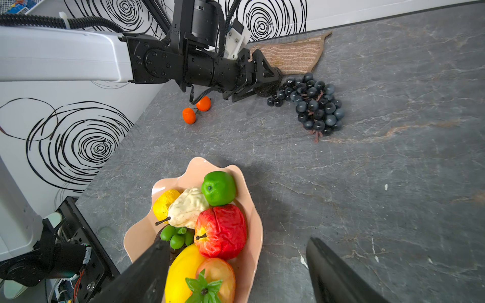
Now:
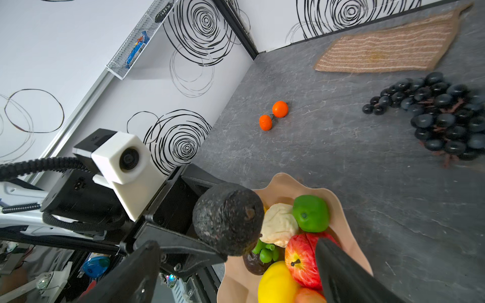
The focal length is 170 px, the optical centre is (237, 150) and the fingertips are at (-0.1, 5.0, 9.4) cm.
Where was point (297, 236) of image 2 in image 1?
[205, 211]
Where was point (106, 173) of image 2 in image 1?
out of view
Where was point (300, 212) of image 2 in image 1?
[206, 186]
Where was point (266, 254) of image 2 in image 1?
[178, 240]
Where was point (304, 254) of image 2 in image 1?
[208, 225]
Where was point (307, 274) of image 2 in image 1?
[210, 243]
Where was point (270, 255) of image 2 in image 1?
[182, 240]
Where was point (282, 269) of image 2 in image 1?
[192, 249]
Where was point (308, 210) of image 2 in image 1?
[213, 183]
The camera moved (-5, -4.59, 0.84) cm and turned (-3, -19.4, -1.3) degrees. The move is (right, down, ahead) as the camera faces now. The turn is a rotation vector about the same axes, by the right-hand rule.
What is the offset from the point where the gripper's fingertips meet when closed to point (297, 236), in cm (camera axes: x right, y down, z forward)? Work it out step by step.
Match in image 1: (205, 211)
Lens distortion: small
Corrected for the turn = (205, 211) rotated by (3, 19.4, 1.3) degrees = (262, 201)
Shift in x = 262 − 297 = -35 px
Pixels from centre = 262 − 237 = 25 px
Depth = (focal length × move right − pixels from centre × move ahead) ÷ shift = (170 × (-5) − 25 × 0.84) ÷ (-35) = (-850 − 21) ÷ (-35) = -871 ÷ (-35) = 24.9 cm
Right of the camera ≈ 8.9 cm
Down from the camera ≈ 11.9 cm
Offset = (right, down, depth) − fingertips = (8.9, 11.9, 24.9) − (-0.1, 5.0, 9.4) = (9.0, 6.9, 15.5) cm
Between the fingers? no
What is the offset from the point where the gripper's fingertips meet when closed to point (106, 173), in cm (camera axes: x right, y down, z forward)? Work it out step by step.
Match in image 1: out of view, so can't triangulate
Estimated depth ≈ 13.5 cm
Right of the camera = (x − centre x) × depth ÷ focal length = (106 − 237) × 13.5 ÷ 170 = -10.4 cm
Down from the camera = (y − centre y) × depth ÷ focal length = (173 − 150) × 13.5 ÷ 170 = 1.8 cm
Offset = (right, down, depth) − fingertips = (-10.4, 1.8, 13.5) − (-0.1, 5.0, 9.4) = (-10.3, -3.2, 4.1) cm
Between the fingers? no
